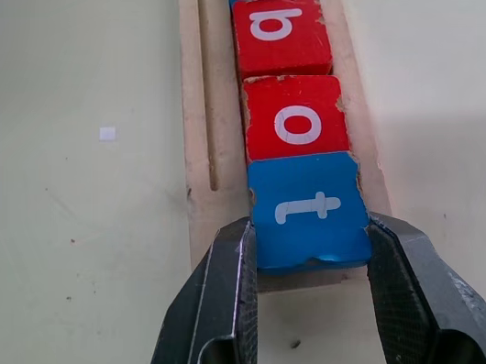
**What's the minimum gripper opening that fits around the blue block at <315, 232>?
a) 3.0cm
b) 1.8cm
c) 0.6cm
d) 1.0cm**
a) 3.0cm

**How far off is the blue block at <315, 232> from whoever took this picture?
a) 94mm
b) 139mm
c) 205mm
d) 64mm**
a) 94mm

